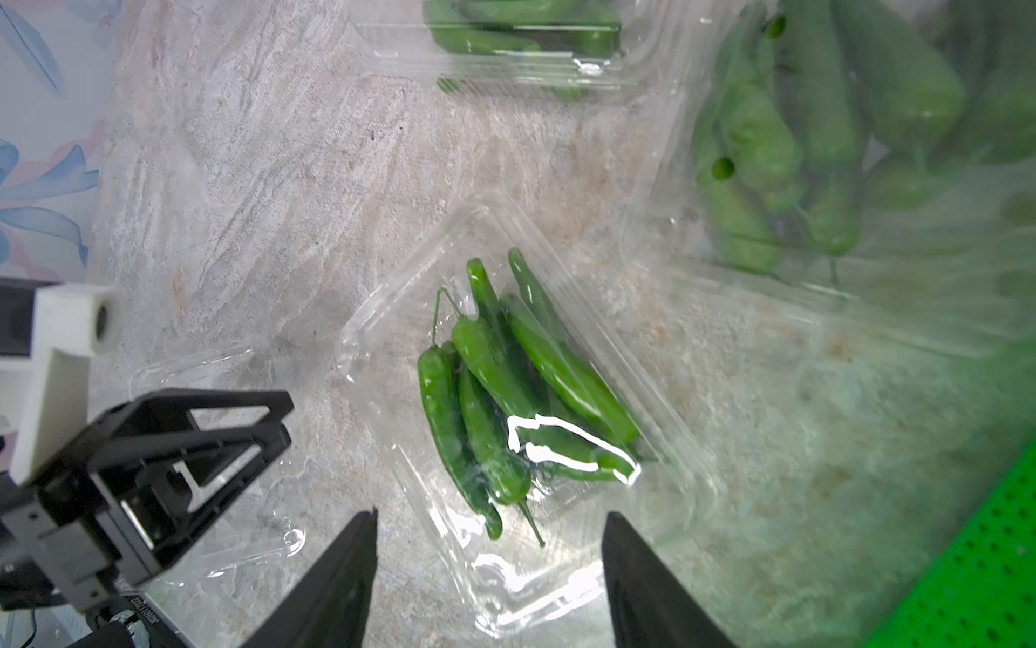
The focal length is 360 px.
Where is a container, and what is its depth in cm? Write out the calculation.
Position in the image: (523, 584)
Endpoints: (404, 489), (618, 337)
Size in pixels = √((618 - 404)² + (489 - 337)²) = 262 px
Actual size ≈ 18.2 cm
Distance from the camera = focal length × actual size / size in pixels = 360 × 18.2 / 262 = 25.0 cm
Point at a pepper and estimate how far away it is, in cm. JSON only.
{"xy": [509, 480], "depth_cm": 19.6}
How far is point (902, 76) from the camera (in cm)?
12.8
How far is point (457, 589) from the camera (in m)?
0.250
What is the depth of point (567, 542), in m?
0.223
